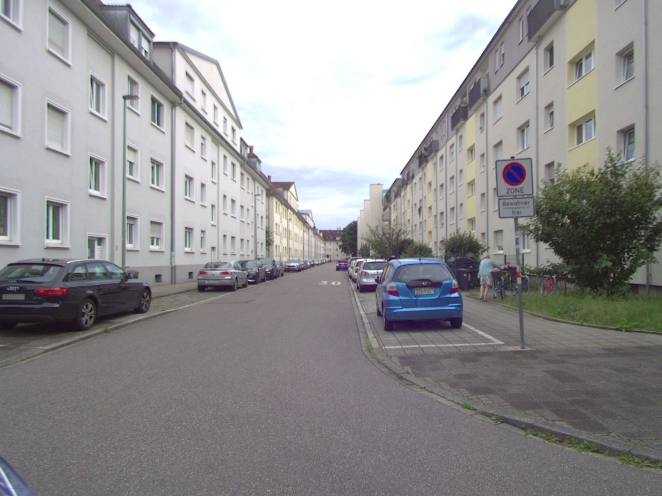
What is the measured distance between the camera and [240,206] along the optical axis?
138 ft

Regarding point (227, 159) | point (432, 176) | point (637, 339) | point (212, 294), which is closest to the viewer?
point (637, 339)

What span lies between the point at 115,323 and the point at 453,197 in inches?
1300

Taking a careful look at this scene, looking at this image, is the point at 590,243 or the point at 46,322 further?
the point at 590,243

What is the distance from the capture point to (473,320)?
10.6 meters

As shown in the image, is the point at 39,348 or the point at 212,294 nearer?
the point at 39,348

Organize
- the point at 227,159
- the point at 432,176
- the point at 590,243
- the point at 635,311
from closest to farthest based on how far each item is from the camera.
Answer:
the point at 635,311 < the point at 590,243 < the point at 227,159 < the point at 432,176

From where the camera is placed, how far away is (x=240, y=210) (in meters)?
43.2

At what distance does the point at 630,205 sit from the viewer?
11421mm

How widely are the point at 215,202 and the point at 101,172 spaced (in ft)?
49.4

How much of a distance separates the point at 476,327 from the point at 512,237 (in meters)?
17.4

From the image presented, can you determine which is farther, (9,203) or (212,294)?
(212,294)

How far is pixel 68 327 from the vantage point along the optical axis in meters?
9.96

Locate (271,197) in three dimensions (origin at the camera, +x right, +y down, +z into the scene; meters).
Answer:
(-8.14, -6.77, 62.35)

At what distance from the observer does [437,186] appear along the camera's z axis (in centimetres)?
4538

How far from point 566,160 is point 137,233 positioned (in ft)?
64.3

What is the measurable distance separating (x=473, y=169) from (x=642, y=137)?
18762mm

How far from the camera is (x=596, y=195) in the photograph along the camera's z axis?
1104 centimetres

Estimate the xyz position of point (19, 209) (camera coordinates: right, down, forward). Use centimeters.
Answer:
(-910, -111, 1356)

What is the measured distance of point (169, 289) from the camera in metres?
22.4

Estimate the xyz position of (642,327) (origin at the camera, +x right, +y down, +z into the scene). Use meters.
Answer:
(6.04, 1.50, 8.35)

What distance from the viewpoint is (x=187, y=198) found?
2752 cm

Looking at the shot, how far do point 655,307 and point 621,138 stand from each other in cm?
895
